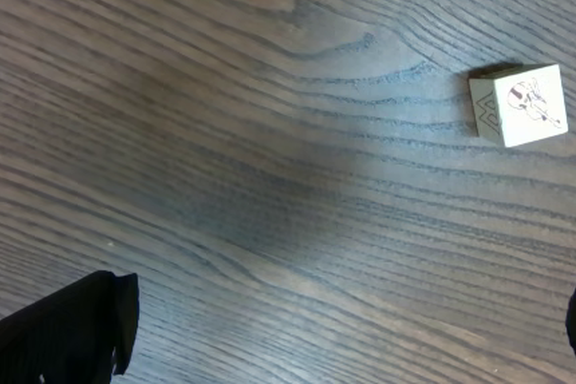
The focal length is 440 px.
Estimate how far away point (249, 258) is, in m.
0.22
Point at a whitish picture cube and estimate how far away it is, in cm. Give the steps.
Location: (517, 95)
Edges: (475, 113), (562, 97)
Apparent size = sqrt((562 - 475)**2 + (113 - 97)**2) = 88 px
Actual size ~ 3.8 cm
Depth = focal length * actual size / apparent size = 440 * 3.8 / 88 = 19.0 cm
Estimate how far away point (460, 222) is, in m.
0.23
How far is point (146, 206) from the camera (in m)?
0.21
